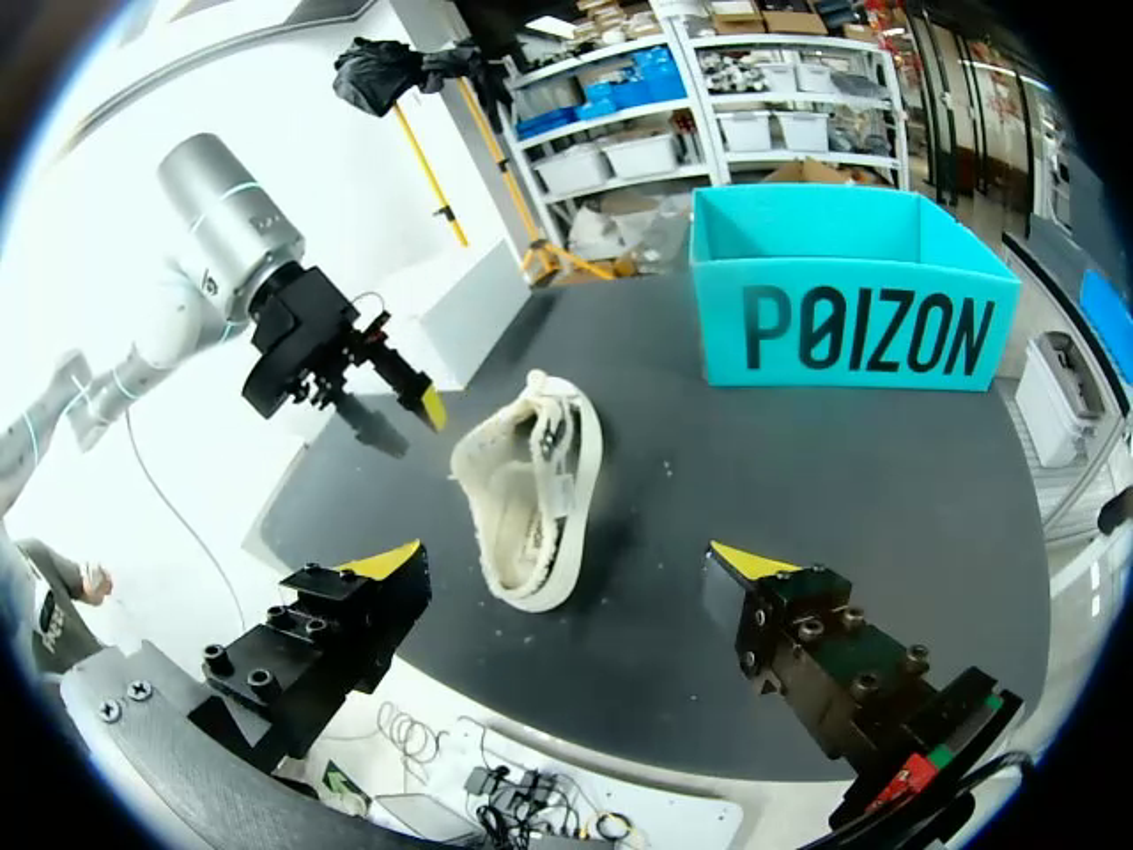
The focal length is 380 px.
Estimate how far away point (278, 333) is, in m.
0.203
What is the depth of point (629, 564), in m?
0.304
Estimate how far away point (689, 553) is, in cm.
29.1
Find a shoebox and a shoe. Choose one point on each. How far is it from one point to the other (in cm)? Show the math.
Shoebox: at (859, 326), depth ≈ 27.8 cm
Shoe: at (528, 487), depth ≈ 33.7 cm
Gap in the image plane ≈ 35.6 cm
Depth gap = 33.7 - 27.8 = 5.9 cm
Distance = √(gap in the image plane² + depth gap²) = √(35.6² + 5.9²) = 36.1 cm
